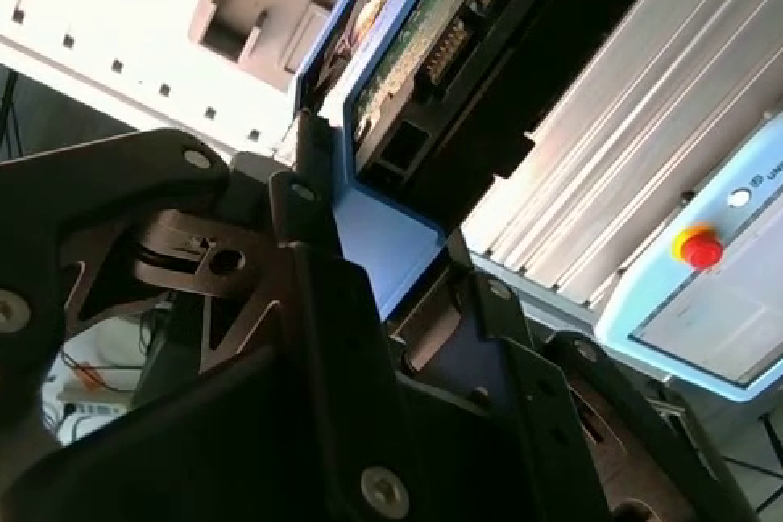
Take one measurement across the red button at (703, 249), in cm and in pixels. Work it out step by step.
Real size ≈ 2.9 cm
Opposite edges: (685, 262), (717, 241)
Apparent size = √((717 - 685)² + (262 - 241)²) = 38 px
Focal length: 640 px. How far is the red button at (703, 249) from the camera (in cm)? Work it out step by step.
Distance from the camera = focal length · real size / apparent size = 640 · 2.9 / 38 = 48.8 cm
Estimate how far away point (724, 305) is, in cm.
57.4
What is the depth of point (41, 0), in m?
0.473
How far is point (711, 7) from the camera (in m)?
0.469
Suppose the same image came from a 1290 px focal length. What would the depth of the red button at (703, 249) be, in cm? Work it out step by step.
Distance from the camera = focal length · real size / apparent size = 1290 · 2.9 / 38 = 98.4 cm
